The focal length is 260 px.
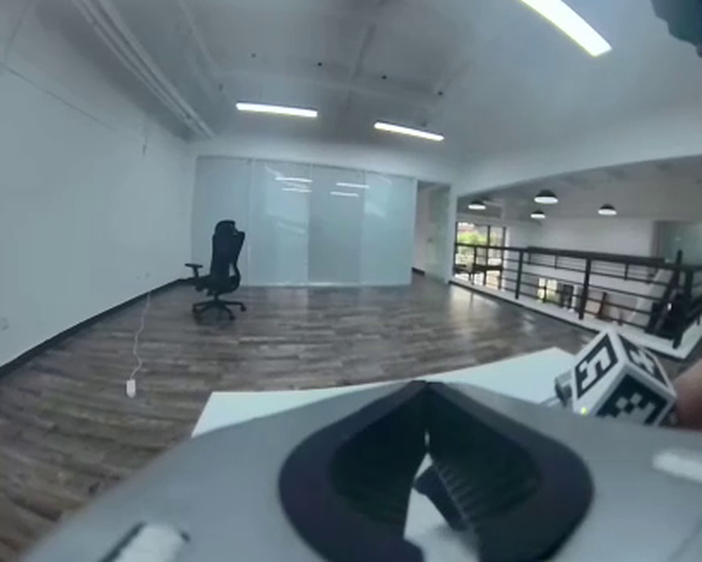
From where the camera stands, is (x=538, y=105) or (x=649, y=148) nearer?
(x=649, y=148)

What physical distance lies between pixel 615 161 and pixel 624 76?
105.1 cm

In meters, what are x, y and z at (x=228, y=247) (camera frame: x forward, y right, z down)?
(2.764, -1.316, -0.336)

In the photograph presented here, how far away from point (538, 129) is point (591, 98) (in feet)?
3.04

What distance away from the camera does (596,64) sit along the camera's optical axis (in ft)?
4.94

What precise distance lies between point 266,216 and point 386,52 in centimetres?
306.9

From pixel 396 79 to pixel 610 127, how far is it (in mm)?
3036

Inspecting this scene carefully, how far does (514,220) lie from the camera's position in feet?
15.10

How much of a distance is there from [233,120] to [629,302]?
6.67 meters

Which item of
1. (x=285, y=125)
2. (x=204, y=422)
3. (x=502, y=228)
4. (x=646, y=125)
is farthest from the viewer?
(x=502, y=228)

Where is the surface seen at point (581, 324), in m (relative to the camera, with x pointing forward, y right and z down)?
(2.389, 2.781, 0.618)

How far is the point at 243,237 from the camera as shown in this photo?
9.707ft

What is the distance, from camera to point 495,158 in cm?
364.4

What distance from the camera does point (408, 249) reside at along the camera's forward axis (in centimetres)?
489.4

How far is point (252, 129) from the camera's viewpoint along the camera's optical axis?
401.8cm

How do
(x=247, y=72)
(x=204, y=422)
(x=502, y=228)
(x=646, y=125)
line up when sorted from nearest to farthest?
(x=204, y=422) < (x=646, y=125) < (x=247, y=72) < (x=502, y=228)

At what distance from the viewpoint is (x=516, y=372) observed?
0.51 metres

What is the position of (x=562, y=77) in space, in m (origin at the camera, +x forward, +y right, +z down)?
(2.035, 2.594, -2.677)

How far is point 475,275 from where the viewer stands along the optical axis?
4.86 meters

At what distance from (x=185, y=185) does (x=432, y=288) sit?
178.17 inches

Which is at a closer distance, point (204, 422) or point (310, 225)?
point (204, 422)

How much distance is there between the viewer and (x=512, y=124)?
3152 millimetres

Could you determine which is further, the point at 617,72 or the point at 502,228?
the point at 502,228
